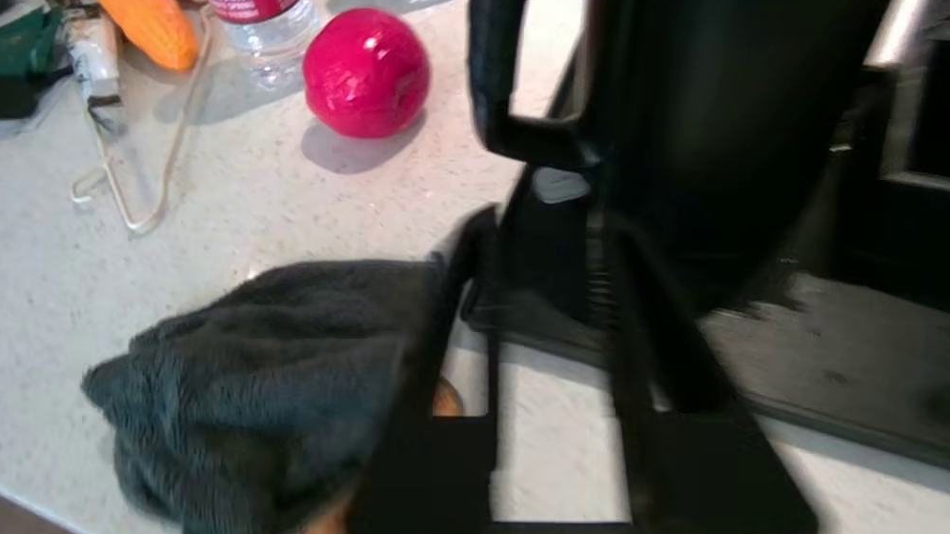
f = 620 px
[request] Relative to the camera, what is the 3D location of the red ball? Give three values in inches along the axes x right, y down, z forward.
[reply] (-2.9, -4.2, 14.2)
